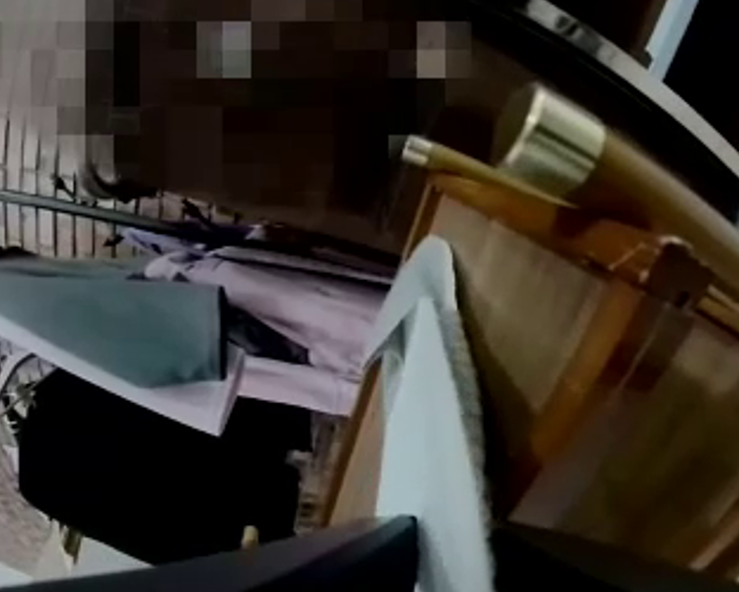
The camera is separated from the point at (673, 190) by 7.5 cm.
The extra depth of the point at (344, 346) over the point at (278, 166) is 13.5 cm.
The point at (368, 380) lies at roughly 38.7 cm from the camera.
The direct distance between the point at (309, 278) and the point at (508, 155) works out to 45.5 cm.
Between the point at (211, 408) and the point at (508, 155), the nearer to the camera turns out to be the point at (508, 155).
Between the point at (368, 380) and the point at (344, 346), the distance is 12.7 cm.
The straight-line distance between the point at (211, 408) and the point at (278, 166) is 30.2 cm.
